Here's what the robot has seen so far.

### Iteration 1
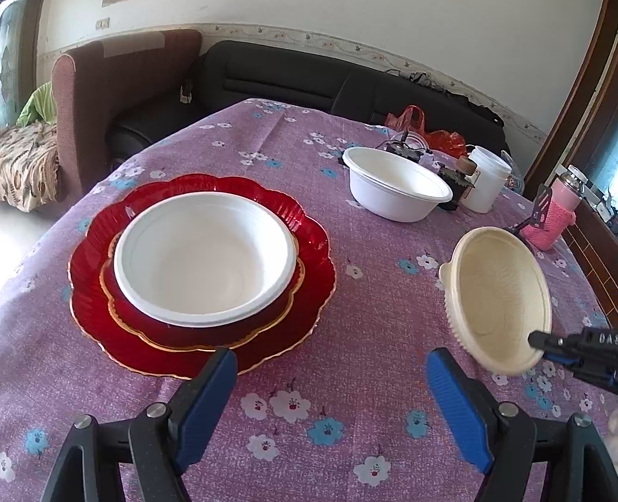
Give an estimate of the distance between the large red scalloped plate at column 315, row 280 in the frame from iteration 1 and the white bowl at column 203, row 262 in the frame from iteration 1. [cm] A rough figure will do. About 10cm
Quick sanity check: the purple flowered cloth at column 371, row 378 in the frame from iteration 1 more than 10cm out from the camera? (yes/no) Yes

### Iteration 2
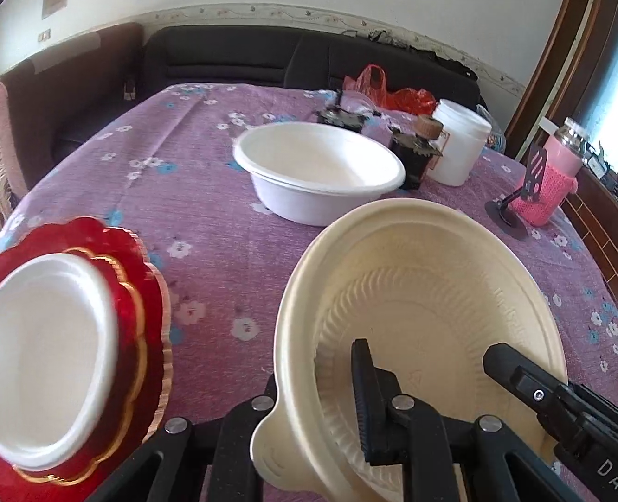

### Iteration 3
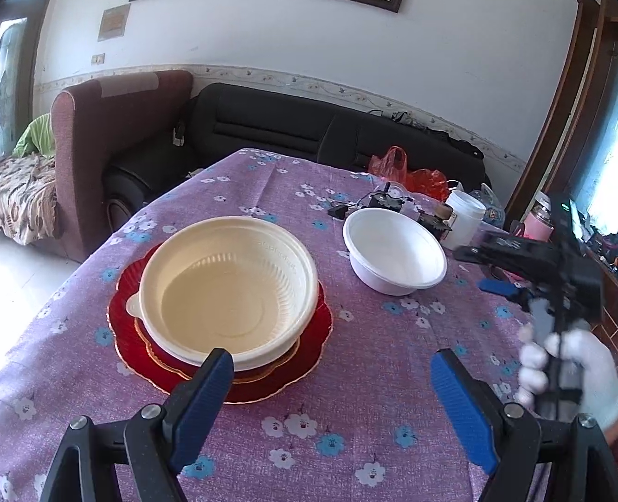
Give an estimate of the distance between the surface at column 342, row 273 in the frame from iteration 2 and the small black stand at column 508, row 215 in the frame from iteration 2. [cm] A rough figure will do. About 37cm
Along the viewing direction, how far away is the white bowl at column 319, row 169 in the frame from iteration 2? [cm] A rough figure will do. About 30cm
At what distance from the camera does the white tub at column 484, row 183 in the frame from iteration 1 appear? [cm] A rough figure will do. About 43cm
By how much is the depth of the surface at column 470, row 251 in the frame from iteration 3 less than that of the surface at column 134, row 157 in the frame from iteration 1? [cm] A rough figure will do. 6cm
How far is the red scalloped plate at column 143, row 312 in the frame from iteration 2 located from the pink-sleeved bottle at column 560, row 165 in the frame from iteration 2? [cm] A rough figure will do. About 50cm
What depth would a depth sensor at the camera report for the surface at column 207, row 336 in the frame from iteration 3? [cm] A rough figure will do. About 22cm
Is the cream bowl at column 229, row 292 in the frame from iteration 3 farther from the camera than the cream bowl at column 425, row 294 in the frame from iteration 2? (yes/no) Yes
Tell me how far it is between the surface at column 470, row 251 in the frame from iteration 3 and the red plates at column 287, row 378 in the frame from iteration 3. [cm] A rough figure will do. About 23cm
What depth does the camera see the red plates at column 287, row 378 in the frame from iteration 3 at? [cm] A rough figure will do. About 20cm
